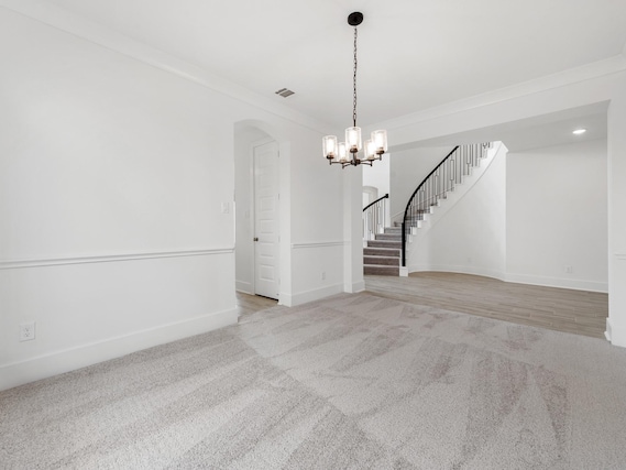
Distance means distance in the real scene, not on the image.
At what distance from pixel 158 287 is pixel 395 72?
129 inches

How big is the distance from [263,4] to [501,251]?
6643 mm

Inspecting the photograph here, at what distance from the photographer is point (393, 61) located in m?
2.98

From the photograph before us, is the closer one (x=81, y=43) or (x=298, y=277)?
(x=81, y=43)

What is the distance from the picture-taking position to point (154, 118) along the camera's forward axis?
108 inches

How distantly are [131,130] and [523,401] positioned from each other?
12.0 ft

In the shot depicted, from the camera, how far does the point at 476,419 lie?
5.90 feet

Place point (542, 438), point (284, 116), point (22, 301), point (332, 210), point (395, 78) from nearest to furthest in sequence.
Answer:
point (542, 438) → point (22, 301) → point (395, 78) → point (284, 116) → point (332, 210)

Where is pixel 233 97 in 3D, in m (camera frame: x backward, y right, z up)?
(-3.38, -0.92, 1.59)

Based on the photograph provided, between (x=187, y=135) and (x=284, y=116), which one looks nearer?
(x=187, y=135)

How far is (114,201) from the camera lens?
97.7 inches

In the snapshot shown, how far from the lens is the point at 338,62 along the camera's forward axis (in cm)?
297

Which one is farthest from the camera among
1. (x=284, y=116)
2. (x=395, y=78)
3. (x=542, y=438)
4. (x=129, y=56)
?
(x=284, y=116)

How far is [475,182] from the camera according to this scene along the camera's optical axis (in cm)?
740

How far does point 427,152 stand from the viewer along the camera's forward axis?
32.8 feet

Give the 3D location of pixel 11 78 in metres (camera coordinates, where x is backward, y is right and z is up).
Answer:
(-1.99, -2.13, 1.10)

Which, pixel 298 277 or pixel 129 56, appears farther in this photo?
pixel 298 277

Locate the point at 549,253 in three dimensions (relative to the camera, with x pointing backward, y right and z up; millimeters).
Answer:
(-5910, 4518, -360)

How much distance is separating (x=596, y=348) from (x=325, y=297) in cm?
308

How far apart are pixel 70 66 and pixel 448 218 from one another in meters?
7.77

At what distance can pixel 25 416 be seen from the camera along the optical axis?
170cm

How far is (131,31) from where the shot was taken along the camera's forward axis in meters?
2.45

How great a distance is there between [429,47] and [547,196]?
475cm
